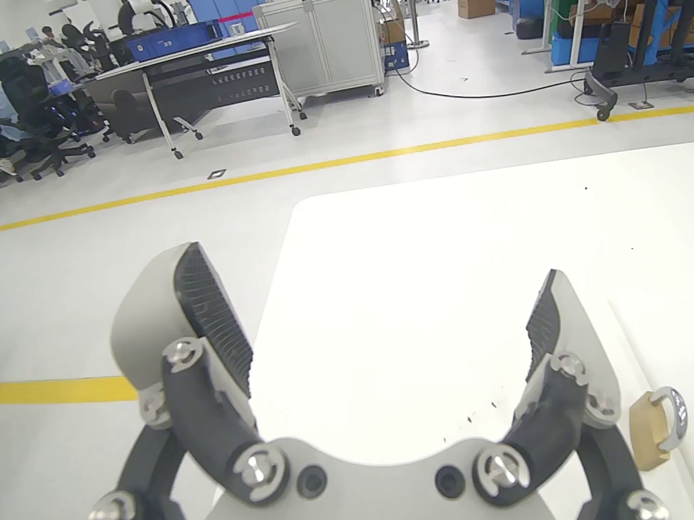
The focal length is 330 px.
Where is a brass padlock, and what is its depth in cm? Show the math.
Location: (655, 437)
Endpoints: (653, 392), (665, 461)
Apparent span = √((665 − 653)² + (461 − 392)²) = 70 px
Actual span ≈ 4.3 cm
Distance from the camera = focal length × actual span / apparent span = 330 × 4.3 / 70 = 20.3 cm
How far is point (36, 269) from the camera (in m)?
1.791
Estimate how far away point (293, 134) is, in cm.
254.5
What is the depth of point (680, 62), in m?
2.036
